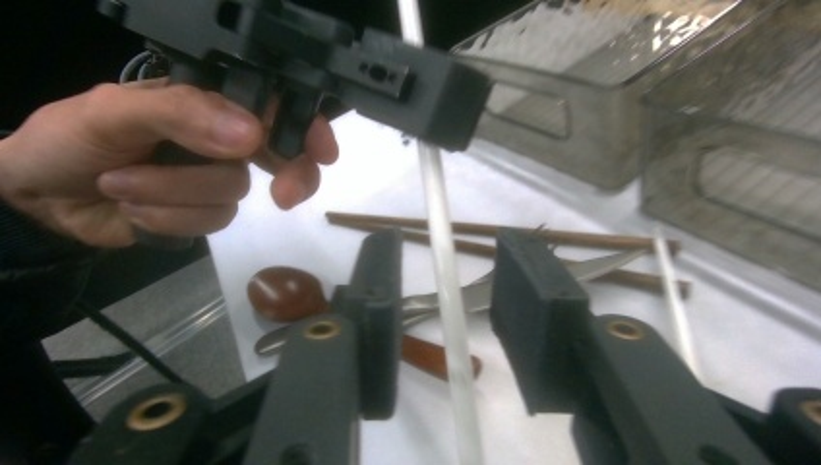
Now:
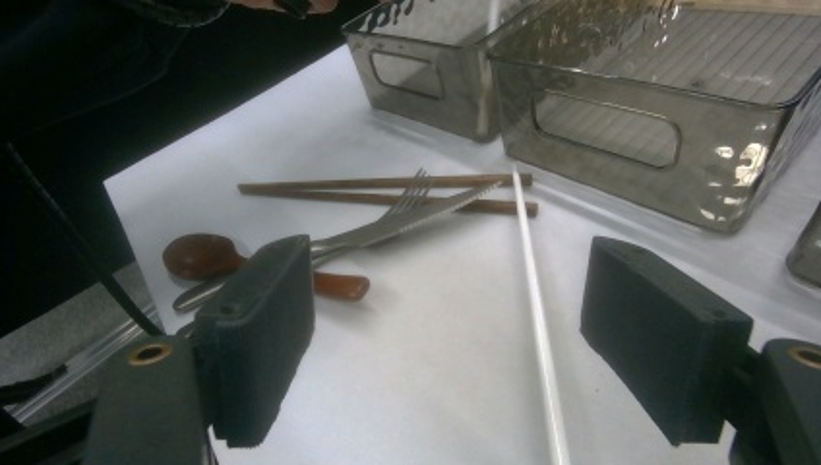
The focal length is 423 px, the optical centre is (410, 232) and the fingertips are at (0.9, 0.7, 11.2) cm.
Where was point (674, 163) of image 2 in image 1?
out of view
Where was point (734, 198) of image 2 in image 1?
out of view
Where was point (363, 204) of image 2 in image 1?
[466, 254]
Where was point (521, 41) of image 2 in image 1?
[676, 82]
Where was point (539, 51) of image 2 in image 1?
[696, 93]
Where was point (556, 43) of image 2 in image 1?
[716, 83]
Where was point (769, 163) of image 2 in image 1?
out of view
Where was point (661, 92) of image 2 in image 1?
out of view
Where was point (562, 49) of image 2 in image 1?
[721, 90]
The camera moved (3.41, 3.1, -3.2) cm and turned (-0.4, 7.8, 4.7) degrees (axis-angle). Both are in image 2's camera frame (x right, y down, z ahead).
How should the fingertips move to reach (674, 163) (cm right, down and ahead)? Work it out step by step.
Same point in image 1: out of view, so can't triangulate
Depth ≈ 20.6 cm
Right of the camera = (x − centre x) × depth / focal length = (674 − 410) × 20.6 / 423 = 12.9 cm
Down from the camera = (y − centre y) × depth / focal length = (163 − 232) × 20.6 / 423 = -3.4 cm
From the fingertips = (right, down, depth) − fingertips = (12.9, -3.4, 20.6) − (0.9, 0.7, 11.2) = (12.0, -4.1, 9.4) cm
Would closing now pinch that exact spot? no
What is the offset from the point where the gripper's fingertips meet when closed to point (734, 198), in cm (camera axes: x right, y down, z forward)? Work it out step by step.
Same point in image 1: out of view, so can't triangulate
Depth ≈ 19.8 cm
Right of the camera ≈ 15.4 cm
Down from the camera ≈ -1.6 cm
From the fingertips = (right, down, depth) − fingertips = (15.4, -1.6, 19.8) − (0.9, 0.7, 11.2) = (14.5, -2.3, 8.6) cm
Would closing now pinch that exact spot? no
